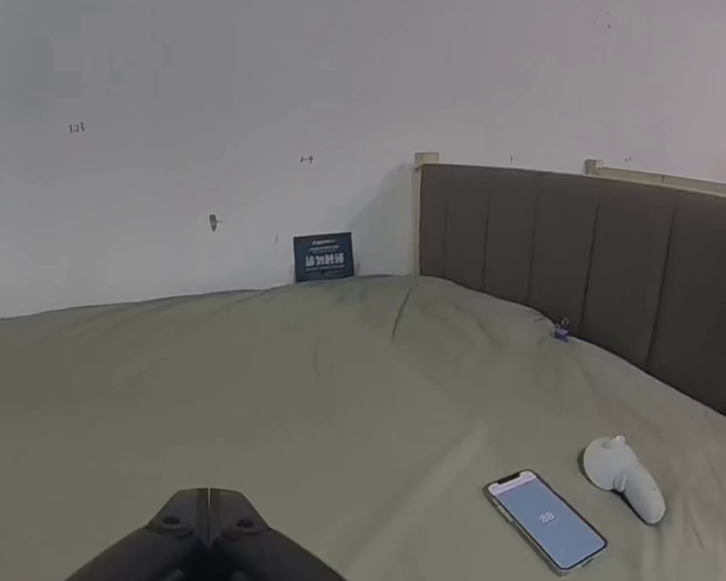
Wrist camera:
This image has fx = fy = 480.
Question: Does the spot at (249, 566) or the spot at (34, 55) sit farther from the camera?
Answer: spot at (34, 55)

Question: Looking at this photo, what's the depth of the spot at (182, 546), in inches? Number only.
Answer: 2.9

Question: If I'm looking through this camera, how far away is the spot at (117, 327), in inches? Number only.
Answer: 35.2

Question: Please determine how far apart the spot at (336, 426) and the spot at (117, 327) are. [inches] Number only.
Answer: 22.3

